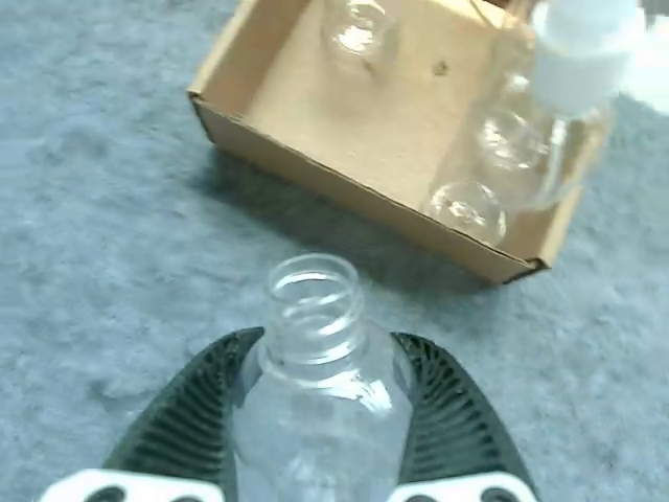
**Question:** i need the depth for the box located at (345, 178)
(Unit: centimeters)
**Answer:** around 18.2 cm

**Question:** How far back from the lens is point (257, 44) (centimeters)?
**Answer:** around 21.4 cm

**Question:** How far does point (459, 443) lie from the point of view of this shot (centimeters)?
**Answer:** around 8.5 cm

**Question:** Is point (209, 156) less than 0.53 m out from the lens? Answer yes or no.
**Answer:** yes

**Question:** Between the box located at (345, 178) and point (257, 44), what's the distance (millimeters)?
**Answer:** around 83 mm

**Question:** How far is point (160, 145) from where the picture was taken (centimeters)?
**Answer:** around 22.3 cm

